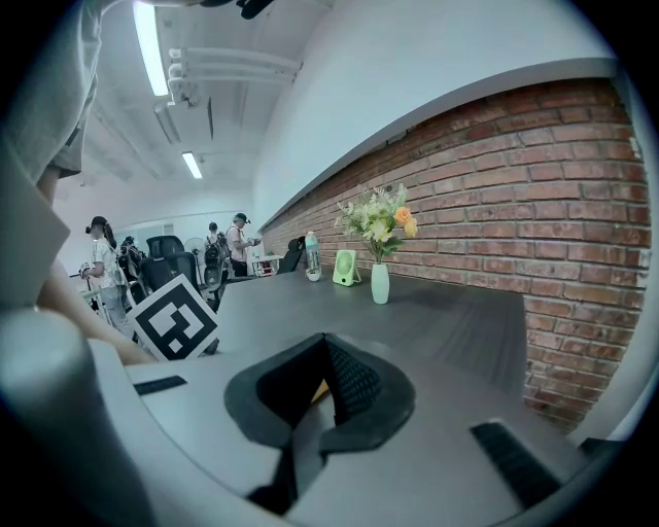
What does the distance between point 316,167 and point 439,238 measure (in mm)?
921

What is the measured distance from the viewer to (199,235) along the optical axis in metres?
3.78

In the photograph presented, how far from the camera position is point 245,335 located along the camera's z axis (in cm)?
36.1

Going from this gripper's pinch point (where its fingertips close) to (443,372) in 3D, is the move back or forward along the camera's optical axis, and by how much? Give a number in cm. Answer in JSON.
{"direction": "forward", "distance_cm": 7.7}

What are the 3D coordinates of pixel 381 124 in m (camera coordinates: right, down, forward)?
(0.231, -0.585, 0.525)

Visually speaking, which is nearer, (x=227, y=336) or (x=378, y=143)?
(x=227, y=336)

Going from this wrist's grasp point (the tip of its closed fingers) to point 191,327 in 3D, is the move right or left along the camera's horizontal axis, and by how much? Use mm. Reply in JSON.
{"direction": "left", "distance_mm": 109}

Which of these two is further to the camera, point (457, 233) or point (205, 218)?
point (205, 218)

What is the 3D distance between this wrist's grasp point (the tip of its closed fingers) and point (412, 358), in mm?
239

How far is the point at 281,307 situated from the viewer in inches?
20.88

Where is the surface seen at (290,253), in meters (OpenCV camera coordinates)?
(-0.419, -0.062, 1.718)

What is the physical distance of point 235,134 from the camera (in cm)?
222.0

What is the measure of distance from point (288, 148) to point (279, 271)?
1363 mm

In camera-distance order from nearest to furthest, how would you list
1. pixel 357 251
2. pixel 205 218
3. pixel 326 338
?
pixel 326 338, pixel 357 251, pixel 205 218

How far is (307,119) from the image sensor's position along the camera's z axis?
103.0 centimetres

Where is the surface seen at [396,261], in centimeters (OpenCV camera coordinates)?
(35.6, 1.4, 76.3)

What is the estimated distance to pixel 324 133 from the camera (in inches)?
34.30

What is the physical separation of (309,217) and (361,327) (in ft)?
4.51

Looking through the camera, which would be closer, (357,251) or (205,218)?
(357,251)

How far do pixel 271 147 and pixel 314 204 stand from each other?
1.53 meters

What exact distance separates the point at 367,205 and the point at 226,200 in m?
5.09

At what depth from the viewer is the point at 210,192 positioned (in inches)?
148.23

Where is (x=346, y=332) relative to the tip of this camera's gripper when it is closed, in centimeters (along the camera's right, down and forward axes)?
(5.1, 12.3, 24.1)

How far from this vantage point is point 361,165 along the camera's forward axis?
849mm

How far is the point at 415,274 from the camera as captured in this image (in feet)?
2.22

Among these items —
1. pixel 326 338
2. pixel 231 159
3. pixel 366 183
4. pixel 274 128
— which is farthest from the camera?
pixel 231 159

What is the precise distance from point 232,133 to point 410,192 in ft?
11.10
